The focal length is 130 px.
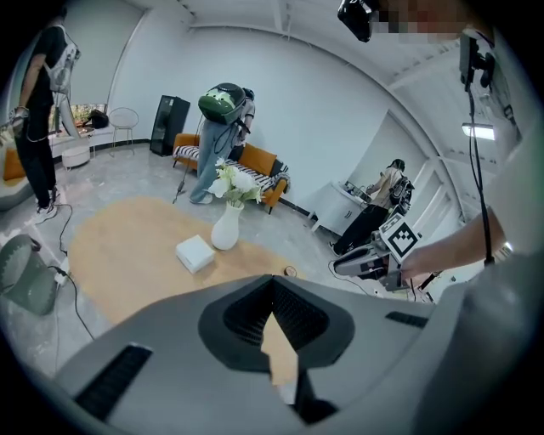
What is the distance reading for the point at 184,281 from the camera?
31.9 cm

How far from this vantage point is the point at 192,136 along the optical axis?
5.211 ft

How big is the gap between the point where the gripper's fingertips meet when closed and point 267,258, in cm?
46.3

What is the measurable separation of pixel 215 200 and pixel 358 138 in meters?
2.399

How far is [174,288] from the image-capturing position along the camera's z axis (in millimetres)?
288

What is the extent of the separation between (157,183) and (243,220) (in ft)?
3.780

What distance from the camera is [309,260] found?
139.0 centimetres

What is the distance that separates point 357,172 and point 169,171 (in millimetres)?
3072

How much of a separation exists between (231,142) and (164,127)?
1705 mm

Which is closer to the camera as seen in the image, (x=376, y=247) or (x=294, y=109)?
(x=376, y=247)

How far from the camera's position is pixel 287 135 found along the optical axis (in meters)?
1.849

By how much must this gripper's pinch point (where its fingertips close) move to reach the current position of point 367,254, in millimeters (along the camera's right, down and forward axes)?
(211, 36, 136)

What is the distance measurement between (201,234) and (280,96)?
2247 millimetres

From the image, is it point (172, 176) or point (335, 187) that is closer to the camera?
point (172, 176)

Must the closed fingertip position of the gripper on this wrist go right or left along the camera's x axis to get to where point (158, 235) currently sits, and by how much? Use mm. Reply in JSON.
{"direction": "left", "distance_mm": 421}

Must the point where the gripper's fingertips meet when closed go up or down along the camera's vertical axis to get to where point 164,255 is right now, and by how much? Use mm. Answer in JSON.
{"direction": "down", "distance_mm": 80}

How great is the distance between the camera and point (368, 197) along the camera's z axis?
2.164 m

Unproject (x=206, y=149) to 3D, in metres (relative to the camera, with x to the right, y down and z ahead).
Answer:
(-0.625, -0.640, 1.105)

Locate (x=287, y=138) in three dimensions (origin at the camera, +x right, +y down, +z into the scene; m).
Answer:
(0.268, -1.223, 1.873)

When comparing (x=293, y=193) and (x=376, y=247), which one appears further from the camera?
(x=293, y=193)

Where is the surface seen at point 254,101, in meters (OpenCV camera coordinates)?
(-0.259, -1.803, 1.636)

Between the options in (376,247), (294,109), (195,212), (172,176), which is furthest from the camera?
(294,109)

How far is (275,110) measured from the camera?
5.508 ft

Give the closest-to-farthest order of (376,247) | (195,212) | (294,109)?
(376,247)
(195,212)
(294,109)

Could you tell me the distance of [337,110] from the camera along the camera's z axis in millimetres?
1555

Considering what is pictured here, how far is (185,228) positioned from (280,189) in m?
1.264

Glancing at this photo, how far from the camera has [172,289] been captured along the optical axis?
284 millimetres
